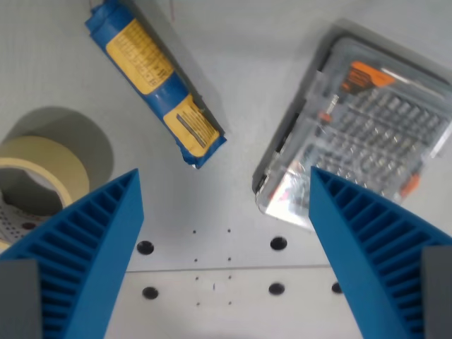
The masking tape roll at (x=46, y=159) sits 367 mm from the camera.
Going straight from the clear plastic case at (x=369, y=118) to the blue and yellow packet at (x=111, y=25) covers 226 mm.
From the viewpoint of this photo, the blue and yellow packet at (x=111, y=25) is 326 mm away.
